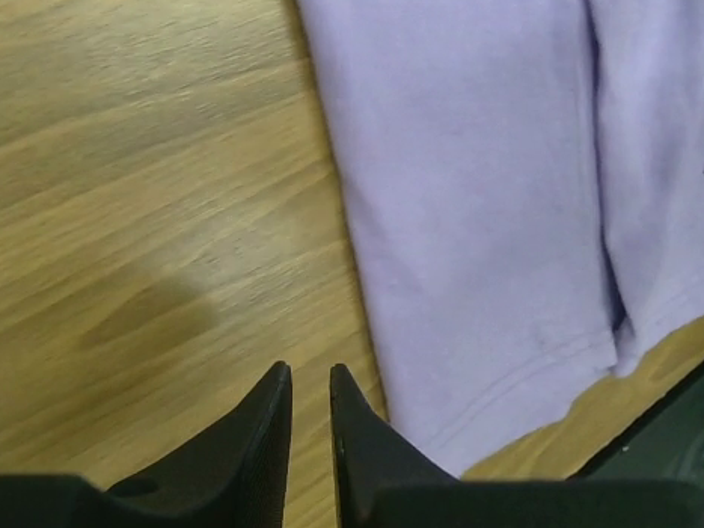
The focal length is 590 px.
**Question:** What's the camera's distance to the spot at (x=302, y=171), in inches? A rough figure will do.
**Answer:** 7in

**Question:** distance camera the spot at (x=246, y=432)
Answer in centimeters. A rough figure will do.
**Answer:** 10cm

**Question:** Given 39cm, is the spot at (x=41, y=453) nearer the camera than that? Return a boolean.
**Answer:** true

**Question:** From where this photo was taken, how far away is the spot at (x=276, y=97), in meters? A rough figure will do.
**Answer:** 0.18m

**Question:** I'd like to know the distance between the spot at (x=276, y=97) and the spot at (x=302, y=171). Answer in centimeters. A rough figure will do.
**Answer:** 2cm

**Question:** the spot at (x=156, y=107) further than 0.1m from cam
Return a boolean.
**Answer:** true

